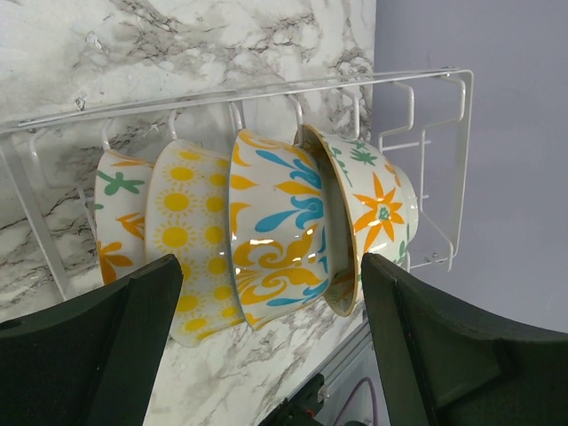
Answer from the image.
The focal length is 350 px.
(1) Depth to the floral bowl at <186, 209>, please. Answer in centimetres.
Solution: Looks like 15.7 centimeters.
(2) Is the rack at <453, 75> leftwards compared to the claw? Return a boolean.
Solution: False
(3) What's the lateral misalignment of the floral bowl at <186, 209> relative to the jaws (centimetres)?
Solution: It comes to 3.8 centimeters left.
(4) What is the remaining forward travel for the fingers to reach the rack (centimetres)?
Solution: About 15.0 centimeters, forward only.
